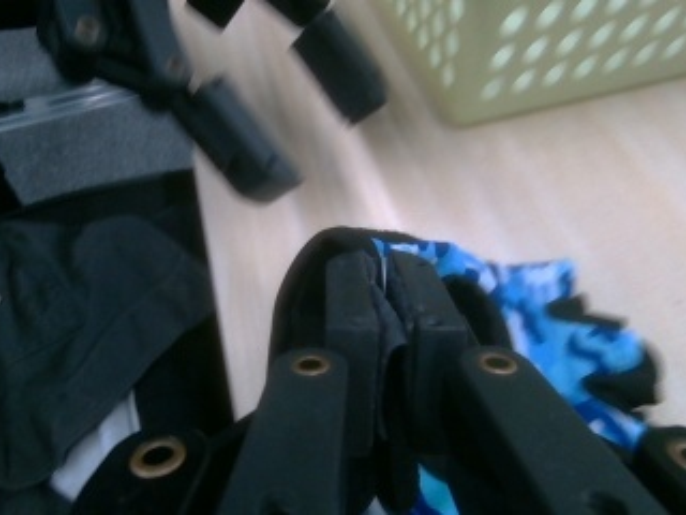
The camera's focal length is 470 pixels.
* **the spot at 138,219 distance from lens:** 31 cm.
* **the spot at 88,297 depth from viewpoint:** 27 cm.
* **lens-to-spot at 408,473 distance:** 9 cm.
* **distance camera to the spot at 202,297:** 27 cm.
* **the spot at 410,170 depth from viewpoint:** 21 cm.
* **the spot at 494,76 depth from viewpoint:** 20 cm.
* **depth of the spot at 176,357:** 25 cm.
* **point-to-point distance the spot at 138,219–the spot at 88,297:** 6 cm.
